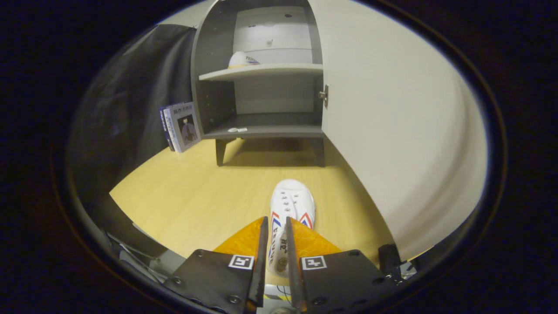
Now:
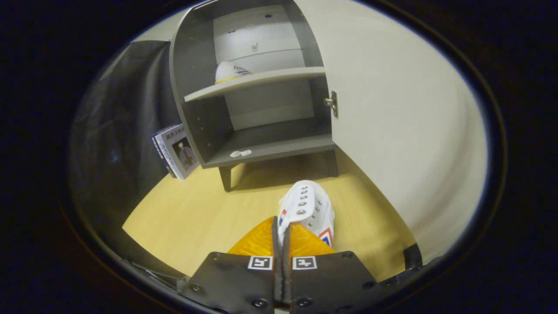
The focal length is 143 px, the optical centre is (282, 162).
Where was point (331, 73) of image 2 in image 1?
[329, 69]
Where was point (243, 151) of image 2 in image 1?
[240, 128]
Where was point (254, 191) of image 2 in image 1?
[243, 168]
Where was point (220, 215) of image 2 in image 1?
[207, 184]
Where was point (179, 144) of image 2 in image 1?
[184, 119]
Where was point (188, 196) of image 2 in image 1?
[181, 167]
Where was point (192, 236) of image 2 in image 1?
[176, 200]
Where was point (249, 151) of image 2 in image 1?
[245, 129]
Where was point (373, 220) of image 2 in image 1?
[349, 208]
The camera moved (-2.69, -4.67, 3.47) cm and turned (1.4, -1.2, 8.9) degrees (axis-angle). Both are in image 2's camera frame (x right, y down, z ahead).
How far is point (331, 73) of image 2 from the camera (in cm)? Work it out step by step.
Same point in image 1: (329, 69)
Lens distortion: too large to triangulate
Estimated depth ≈ 21.8 cm
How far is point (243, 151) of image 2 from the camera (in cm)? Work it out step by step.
Same point in image 1: (240, 128)
Lens distortion: too large to triangulate
Estimated depth ≈ 35.8 cm
